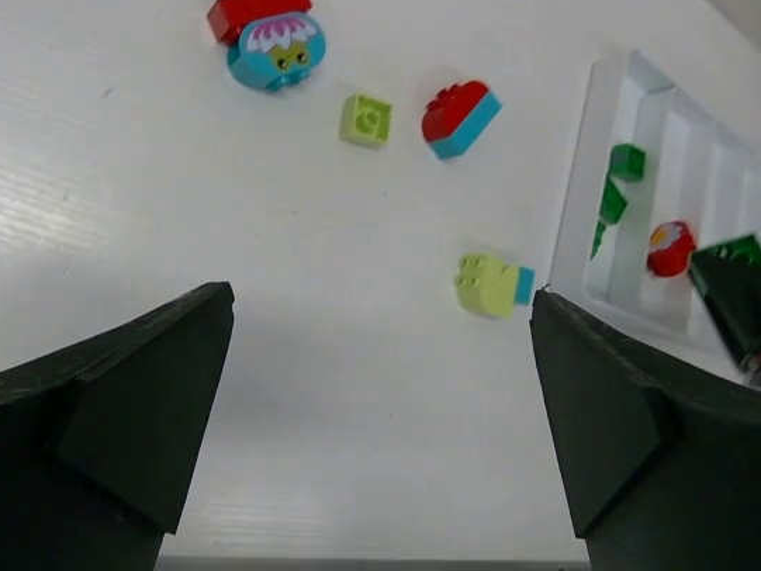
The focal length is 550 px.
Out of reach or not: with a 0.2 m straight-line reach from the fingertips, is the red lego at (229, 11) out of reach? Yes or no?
yes
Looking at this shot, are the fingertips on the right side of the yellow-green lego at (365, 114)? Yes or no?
yes
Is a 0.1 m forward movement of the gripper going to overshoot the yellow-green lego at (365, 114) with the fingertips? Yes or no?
no
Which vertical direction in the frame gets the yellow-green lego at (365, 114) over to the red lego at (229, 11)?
up
